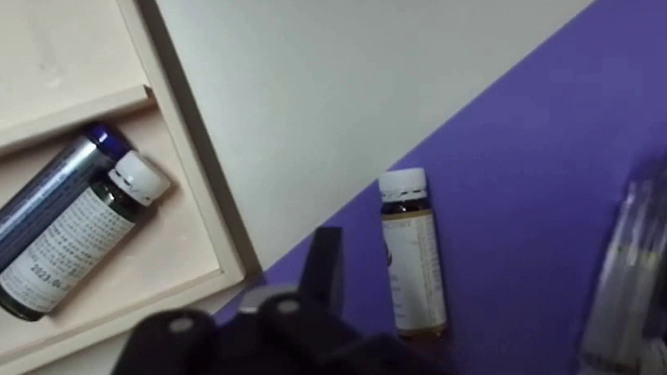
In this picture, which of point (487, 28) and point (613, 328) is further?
point (487, 28)

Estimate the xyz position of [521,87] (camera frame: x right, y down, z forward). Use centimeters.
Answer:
(9.3, -5.0, 29.0)

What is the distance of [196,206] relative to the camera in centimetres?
27.4

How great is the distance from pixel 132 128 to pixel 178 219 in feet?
0.145

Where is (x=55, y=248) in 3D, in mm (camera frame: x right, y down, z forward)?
(-110, 24, 253)

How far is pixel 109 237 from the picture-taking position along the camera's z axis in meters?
0.261

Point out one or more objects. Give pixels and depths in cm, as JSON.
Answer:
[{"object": "small white-capped bottle", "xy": [413, 264], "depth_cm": 26.9}, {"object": "blue marker", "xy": [0, 222], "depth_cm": 25.5}]

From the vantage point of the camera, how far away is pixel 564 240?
0.289 meters

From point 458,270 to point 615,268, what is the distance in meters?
0.074

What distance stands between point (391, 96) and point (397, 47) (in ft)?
0.079

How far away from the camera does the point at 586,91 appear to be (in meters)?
0.292

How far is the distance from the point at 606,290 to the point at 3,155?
27.5 cm

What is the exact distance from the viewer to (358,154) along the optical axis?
0.286m

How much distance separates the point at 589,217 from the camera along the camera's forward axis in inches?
11.45

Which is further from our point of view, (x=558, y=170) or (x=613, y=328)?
(x=558, y=170)

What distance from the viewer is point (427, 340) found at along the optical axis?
27.6cm

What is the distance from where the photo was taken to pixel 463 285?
28.7 centimetres
